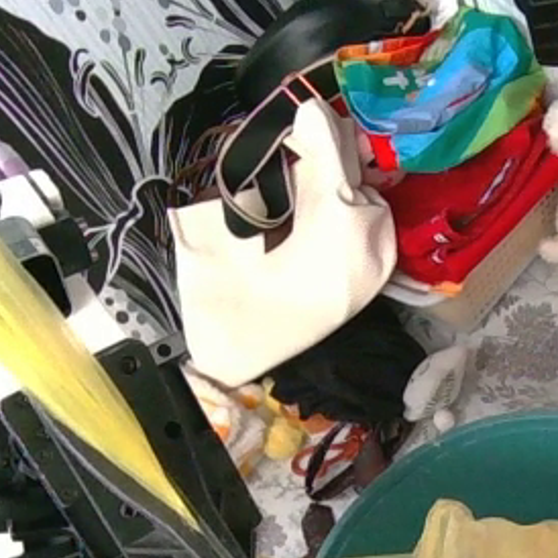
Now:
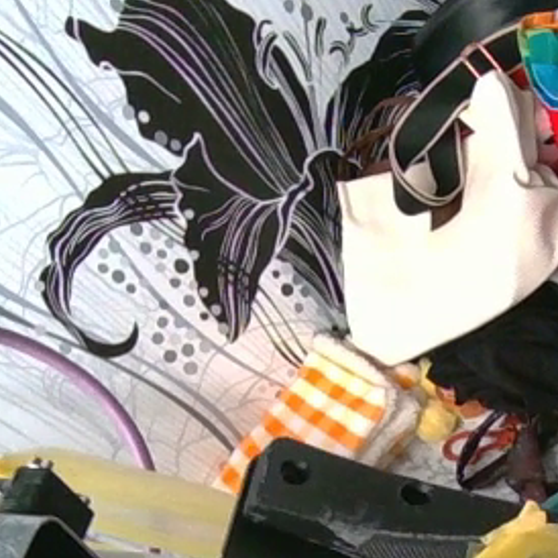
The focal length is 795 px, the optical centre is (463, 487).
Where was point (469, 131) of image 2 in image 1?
[295, 157]
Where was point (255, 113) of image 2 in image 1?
[76, 140]
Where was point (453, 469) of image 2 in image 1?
[302, 483]
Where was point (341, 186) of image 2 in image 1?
[171, 213]
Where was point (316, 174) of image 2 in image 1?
[145, 201]
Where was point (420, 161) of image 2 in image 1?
[249, 187]
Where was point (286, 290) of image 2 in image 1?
[120, 317]
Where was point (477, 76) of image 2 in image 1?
[298, 103]
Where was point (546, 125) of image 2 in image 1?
[368, 148]
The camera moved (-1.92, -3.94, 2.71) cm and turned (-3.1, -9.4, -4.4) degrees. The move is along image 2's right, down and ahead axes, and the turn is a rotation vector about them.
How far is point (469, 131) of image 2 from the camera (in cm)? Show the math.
Match in image 1: (295, 157)
Lens distortion: small
With the camera's turn undone = (295, 157) rotated by (3.1, 9.4, 4.4) degrees = (453, 105)
Parallax in y = 105 − 131 = -26 px
Pixels from centre = 105 − 487 = -382 px
Depth = (focal length × move down − pixels from centre × move ahead) ÷ parallax = (795 × (-3.94) − (-382) × 2.71) ÷ (-26) = (-3132.3 − (-1035.22)) ÷ (-26) = -2097.08 ÷ (-26) = 80.7 cm
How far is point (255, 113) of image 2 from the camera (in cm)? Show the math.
Match in image 1: (76, 140)
Lens distortion: too large to triangulate
Depth by eye ≈ 79.4 cm
